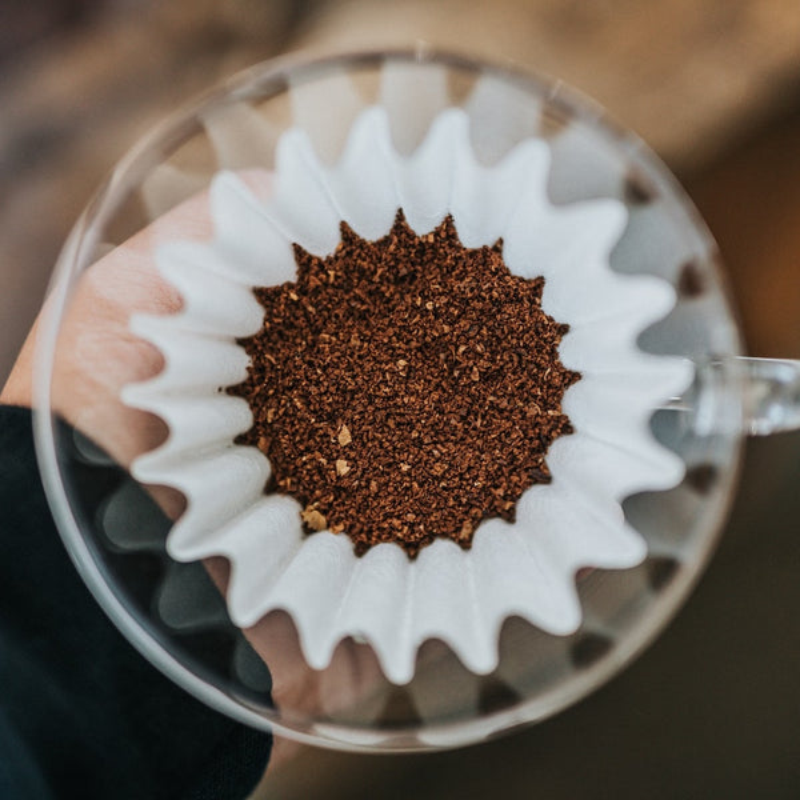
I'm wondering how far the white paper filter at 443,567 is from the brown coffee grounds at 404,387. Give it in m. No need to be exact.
roughly 0.03 m
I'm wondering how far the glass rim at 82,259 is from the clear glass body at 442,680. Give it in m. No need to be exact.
roughly 0.09 m
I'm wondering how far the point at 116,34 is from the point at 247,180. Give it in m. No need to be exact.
roughly 0.08 m
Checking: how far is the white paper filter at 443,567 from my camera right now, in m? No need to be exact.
The white paper filter at 443,567 sits about 0.23 m away.
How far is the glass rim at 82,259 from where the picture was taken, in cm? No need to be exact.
23 cm from the camera.
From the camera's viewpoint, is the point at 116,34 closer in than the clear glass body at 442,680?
No
